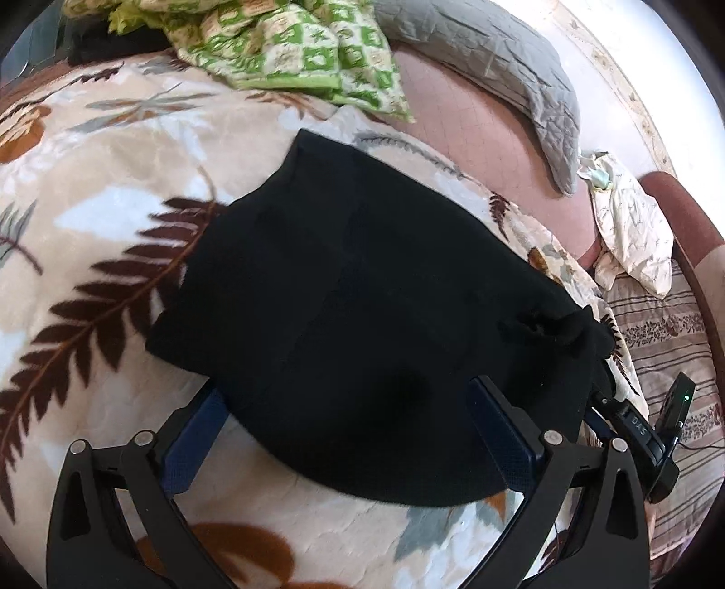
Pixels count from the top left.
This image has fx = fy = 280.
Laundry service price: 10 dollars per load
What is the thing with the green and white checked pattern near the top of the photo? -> It is a piece of crumpled fabric with a green and white checked print.
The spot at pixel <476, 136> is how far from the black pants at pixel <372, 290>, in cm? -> 45
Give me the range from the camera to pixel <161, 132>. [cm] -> 13
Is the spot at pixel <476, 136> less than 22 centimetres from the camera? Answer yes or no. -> no
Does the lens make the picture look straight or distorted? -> Distorted, with a wide-angle fisheye look
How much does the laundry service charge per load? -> The laundry service charges 10 dollars per load.
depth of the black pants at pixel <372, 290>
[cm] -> 16
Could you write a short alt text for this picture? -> A wide-angle view from a gripper above a dark garment lying on a bed with a leaf-patterned cover.
